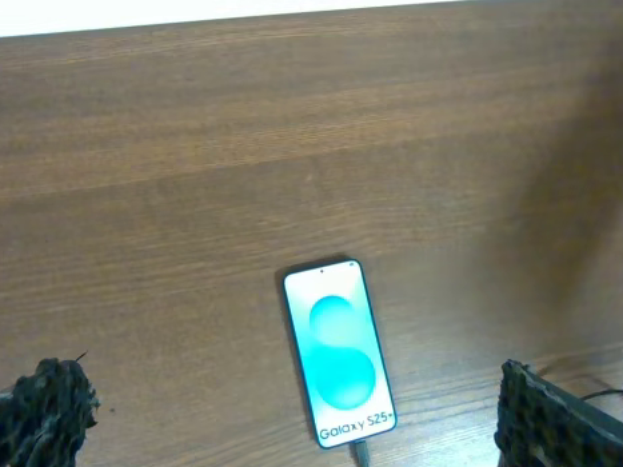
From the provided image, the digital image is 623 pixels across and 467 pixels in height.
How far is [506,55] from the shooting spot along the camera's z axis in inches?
18.78

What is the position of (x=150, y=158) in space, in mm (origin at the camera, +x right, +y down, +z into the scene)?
(-146, -68, 388)

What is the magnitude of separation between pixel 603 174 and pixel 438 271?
0.754 feet

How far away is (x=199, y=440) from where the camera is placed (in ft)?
1.20

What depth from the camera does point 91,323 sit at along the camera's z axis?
0.36 m

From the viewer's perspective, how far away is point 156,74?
0.40m

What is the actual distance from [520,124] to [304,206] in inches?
10.07

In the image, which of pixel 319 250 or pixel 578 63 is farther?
pixel 578 63

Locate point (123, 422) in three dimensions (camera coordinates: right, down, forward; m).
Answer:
(-0.157, 0.158, 0.355)

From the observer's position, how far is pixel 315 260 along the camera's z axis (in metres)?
0.41

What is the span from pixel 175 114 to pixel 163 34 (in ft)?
0.26

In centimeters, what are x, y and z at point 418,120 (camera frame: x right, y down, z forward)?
(10.9, -11.5, 44.6)

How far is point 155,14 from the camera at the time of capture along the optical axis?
0.39m

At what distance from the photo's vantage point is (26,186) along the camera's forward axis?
0.36 m

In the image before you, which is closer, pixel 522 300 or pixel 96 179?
pixel 96 179

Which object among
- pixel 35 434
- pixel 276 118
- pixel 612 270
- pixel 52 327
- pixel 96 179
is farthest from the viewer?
pixel 612 270

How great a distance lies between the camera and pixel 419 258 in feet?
1.40

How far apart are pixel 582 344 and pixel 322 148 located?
0.33 m

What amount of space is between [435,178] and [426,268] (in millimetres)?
93

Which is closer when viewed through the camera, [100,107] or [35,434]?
[35,434]

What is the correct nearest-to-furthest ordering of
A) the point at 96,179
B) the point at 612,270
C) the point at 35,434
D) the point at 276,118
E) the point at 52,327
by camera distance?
the point at 35,434, the point at 52,327, the point at 96,179, the point at 276,118, the point at 612,270

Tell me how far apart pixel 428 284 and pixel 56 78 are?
1.292 feet

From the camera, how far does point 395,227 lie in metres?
0.42
